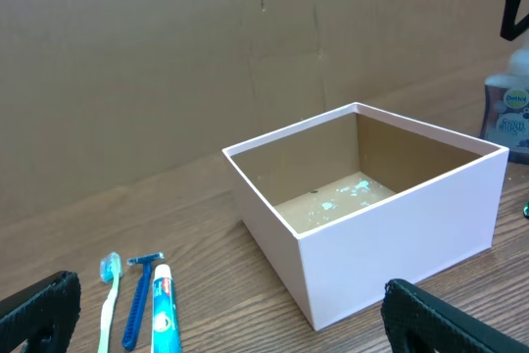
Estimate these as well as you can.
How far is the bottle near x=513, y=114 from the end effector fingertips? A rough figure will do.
443 mm
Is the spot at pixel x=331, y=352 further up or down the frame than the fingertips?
down
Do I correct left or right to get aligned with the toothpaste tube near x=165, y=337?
left
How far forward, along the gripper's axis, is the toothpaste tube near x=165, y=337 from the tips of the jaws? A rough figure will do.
112 mm
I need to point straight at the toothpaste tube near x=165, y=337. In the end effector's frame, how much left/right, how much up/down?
56 mm to the left, 170 mm down
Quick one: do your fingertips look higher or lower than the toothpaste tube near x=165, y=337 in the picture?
higher
